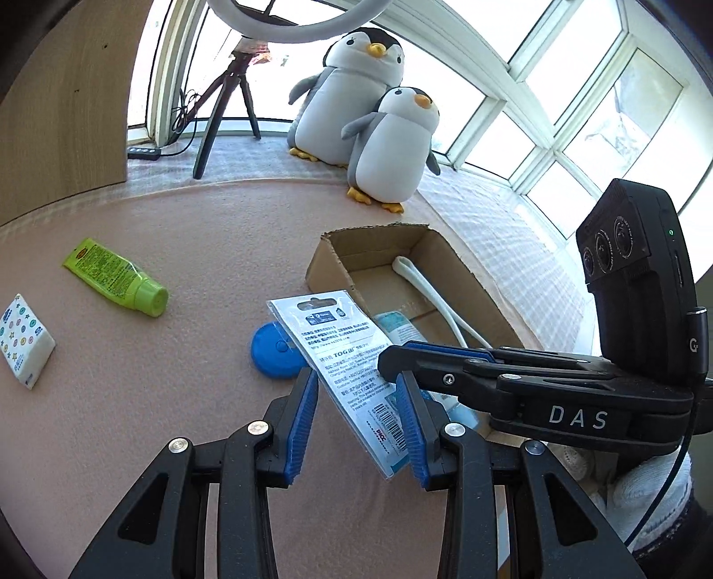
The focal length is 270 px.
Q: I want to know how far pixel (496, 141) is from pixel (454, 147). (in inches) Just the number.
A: 11.6
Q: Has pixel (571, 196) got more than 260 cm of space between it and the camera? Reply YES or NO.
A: NO.
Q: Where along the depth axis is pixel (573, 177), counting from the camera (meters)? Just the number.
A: 1.030
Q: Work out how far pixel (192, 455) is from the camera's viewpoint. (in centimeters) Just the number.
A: 6.0
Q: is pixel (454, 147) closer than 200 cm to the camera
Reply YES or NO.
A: YES.
